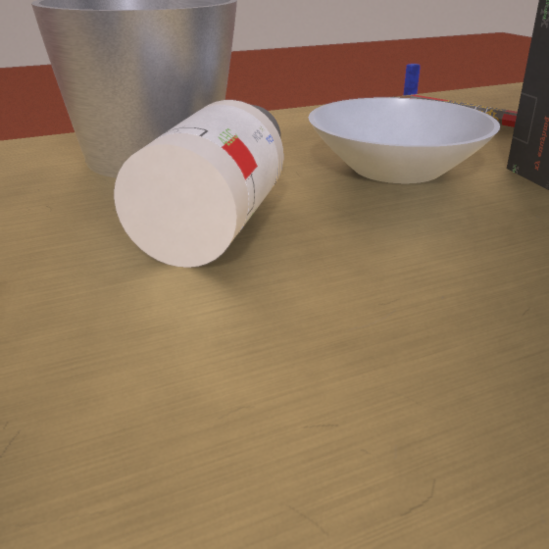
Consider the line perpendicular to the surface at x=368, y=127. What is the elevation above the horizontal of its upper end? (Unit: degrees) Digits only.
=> 44
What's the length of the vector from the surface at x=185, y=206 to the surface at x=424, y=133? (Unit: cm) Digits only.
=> 18.9
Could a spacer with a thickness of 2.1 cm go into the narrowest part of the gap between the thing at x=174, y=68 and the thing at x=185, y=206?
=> nope
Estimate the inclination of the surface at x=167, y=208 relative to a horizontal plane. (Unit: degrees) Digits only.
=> 90
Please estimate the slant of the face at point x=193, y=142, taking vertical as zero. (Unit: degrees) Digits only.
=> 75
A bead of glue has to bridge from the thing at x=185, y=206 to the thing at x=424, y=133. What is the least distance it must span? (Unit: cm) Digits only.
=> 1.9
